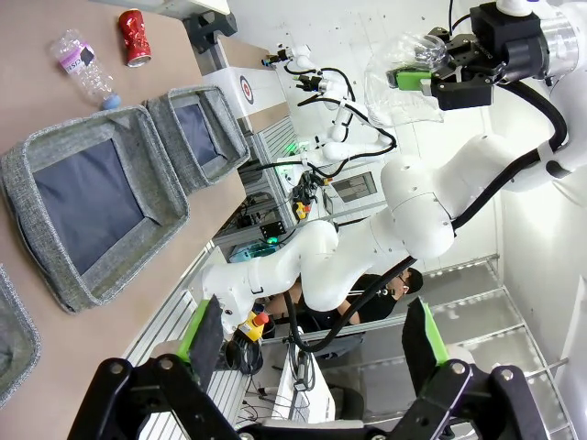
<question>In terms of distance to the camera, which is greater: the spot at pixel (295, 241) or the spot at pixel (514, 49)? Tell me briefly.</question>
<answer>The spot at pixel (295, 241) is further.</answer>
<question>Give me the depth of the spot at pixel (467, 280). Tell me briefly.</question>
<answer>I'd estimate 3498 millimeters.</answer>
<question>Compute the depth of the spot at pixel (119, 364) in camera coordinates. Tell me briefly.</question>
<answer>About 93 millimeters.</answer>
